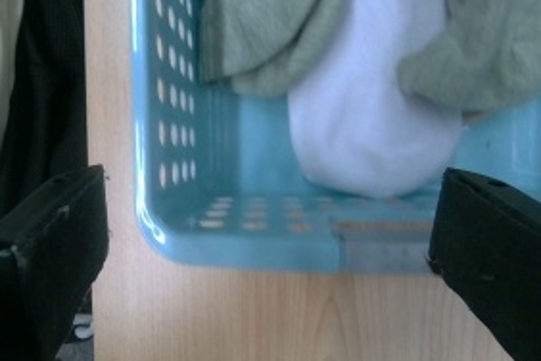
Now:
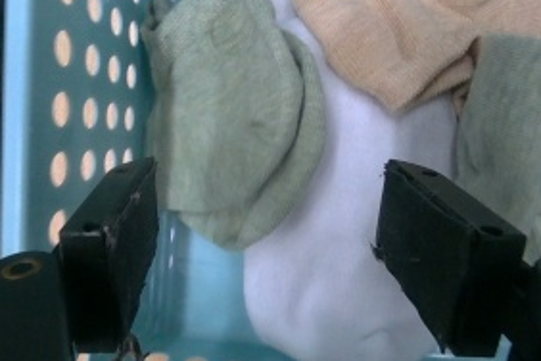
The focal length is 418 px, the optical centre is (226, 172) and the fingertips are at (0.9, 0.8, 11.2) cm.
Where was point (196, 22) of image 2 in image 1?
out of view
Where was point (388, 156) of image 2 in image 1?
[394, 13]
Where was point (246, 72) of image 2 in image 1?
out of view
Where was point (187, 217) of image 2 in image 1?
[238, 83]
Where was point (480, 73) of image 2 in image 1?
out of view
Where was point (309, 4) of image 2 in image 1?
out of view
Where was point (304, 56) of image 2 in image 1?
out of view
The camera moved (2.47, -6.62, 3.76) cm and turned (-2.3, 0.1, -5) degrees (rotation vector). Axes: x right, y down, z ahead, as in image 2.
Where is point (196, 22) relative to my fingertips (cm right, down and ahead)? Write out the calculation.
Same point in image 1: out of view, so can't triangulate
Depth by eye ≈ 13.8 cm
Right of the camera = (x − centre x) × depth / focal length = (196 − 226) × 13.8 / 418 = -1.0 cm
Down from the camera = (y − centre y) × depth / focal length = (22 − 172) × 13.8 / 418 = -5.0 cm
Offset = (right, down, depth) − fingertips = (-1.0, -5.0, 13.8) − (0.9, 0.8, 11.2) = (-1.9, -5.8, 2.6) cm
Between the fingers? no
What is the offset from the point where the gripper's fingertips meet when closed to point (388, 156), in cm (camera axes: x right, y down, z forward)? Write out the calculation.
Same point in image 1: (394, 13)
Lens distortion: small
Corrected for the turn = (394, 13) rotated by (2.3, -0.1, 5) degrees = (410, 9)
Shift in y = 9 − 156 = -147 px
Pixels from centre = 9 − 172 = -163 px
Depth = (focal length × move down − pixels from centre × move ahead) / shift = (418 × (-6.62) − (-163) × 3.76) / (-147) = (-2767.16 − (-612.88)) / (-147) = -2154.28 / (-147) = 14.7 cm
Right of the camera = (x − centre x) × depth / focal length = (388 − 226) × 14.7 / 418 = 5.7 cm
Down from the camera = (y − centre y) × depth / focal length = (156 − 172) × 14.7 / 418 = -0.6 cm
Offset = (right, down, depth) − fingertips = (5.7, -0.6, 14.7) − (0.9, 0.8, 11.2) = (4.8, -1.4, 3.5) cm
Between the fingers? no
